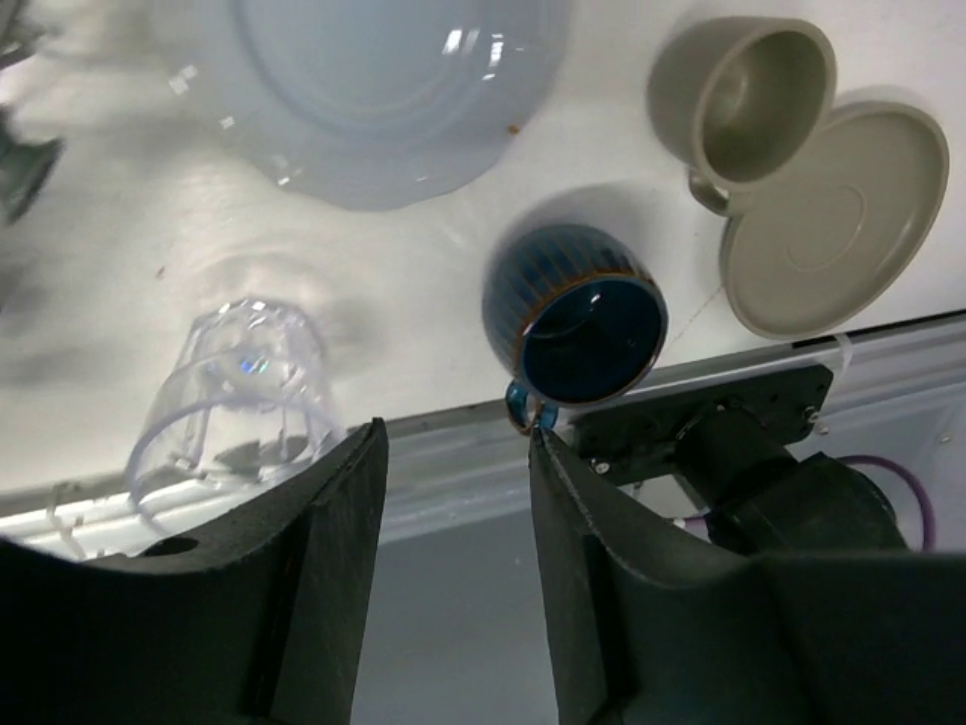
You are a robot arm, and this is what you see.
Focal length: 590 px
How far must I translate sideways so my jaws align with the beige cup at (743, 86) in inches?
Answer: Right 5.0 inches.
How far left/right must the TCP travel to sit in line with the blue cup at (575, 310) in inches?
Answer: Right 2.2 inches.
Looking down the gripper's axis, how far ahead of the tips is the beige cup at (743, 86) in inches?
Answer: 7.7 inches.
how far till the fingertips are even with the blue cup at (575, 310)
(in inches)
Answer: 5.9 inches.
